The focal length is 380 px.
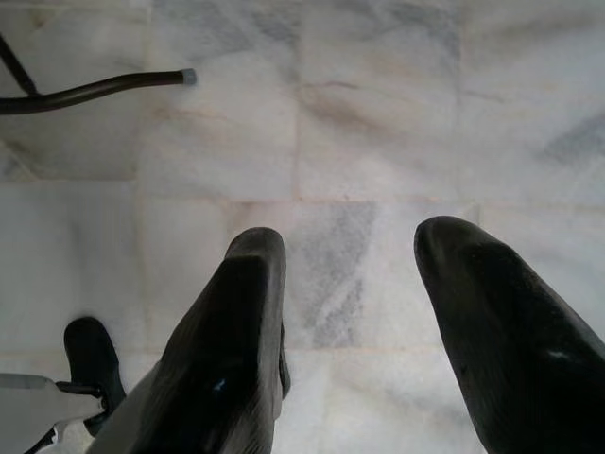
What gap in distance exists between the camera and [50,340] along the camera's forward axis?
0.632 meters

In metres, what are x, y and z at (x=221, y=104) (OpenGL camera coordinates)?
(-0.152, 0.209, -0.667)

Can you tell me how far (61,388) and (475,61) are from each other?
2.702 feet

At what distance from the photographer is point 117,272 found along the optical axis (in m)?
0.642

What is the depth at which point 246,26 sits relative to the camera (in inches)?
26.66

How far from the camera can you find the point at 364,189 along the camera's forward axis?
669 mm

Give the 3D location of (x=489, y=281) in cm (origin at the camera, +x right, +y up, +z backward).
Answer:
(3.1, -1.0, -6.7)

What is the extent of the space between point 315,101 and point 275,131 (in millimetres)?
88

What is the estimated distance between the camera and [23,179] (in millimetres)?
650

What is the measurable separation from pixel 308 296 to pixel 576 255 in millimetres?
473

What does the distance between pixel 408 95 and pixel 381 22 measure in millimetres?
141

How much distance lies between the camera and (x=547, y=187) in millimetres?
685

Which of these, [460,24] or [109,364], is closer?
[109,364]

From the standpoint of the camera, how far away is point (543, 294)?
63 millimetres

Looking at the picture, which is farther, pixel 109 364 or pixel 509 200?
pixel 509 200

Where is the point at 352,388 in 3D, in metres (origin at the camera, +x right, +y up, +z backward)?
(0.072, -0.273, -0.647)

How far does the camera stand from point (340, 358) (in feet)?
2.127

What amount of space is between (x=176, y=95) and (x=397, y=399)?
64.2 centimetres

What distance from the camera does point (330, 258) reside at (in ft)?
2.159

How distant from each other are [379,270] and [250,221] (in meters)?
0.235
